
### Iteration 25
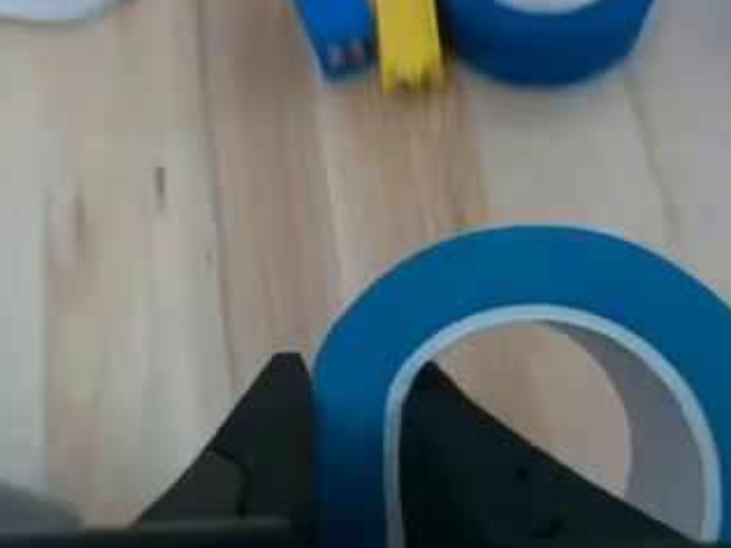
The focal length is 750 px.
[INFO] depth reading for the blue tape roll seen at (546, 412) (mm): 193
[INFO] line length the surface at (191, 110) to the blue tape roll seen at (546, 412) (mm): 137
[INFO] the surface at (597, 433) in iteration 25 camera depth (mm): 190

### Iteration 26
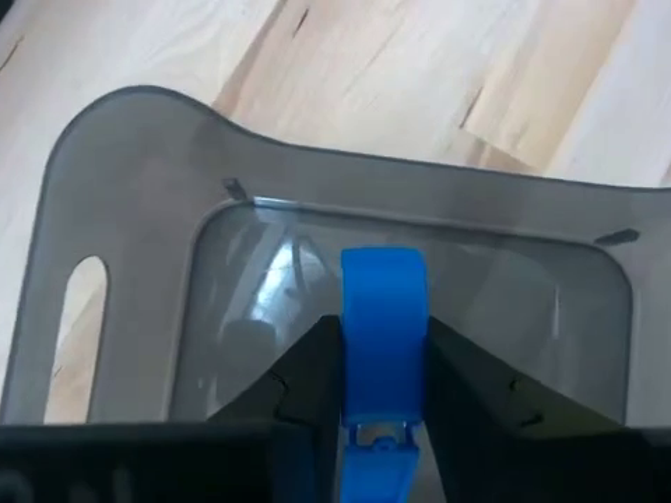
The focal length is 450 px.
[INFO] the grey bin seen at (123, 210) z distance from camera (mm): 117

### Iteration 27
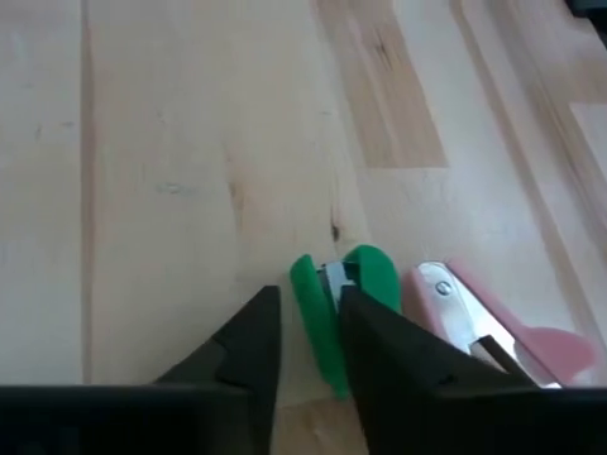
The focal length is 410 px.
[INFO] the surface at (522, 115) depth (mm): 195
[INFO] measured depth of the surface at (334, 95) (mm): 160
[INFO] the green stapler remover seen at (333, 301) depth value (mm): 108
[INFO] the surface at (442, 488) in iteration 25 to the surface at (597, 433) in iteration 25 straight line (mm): 127
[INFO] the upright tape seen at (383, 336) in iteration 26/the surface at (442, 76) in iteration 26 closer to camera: upright tape seen at (383, 336) in iteration 26
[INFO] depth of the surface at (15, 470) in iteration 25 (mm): 198
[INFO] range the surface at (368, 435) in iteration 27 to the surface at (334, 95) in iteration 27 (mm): 120
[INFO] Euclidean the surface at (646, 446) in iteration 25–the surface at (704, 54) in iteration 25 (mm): 150
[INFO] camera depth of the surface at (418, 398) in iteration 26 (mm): 95
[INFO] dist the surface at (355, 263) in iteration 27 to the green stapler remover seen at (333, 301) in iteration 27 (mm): 14
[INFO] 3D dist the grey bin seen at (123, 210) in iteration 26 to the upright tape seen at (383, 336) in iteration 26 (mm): 74
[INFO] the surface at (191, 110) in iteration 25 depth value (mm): 231
